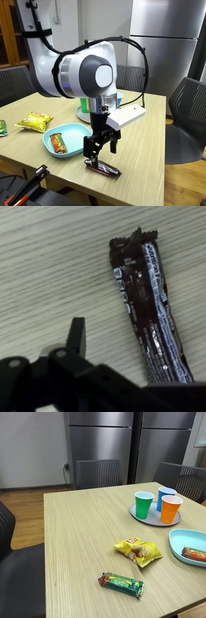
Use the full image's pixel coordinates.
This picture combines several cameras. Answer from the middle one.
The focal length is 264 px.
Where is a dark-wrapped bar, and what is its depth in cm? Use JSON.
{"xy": [150, 314], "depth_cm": 17.8}
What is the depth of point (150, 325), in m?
0.180
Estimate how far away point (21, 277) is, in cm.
19.0
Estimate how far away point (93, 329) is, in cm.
20.3
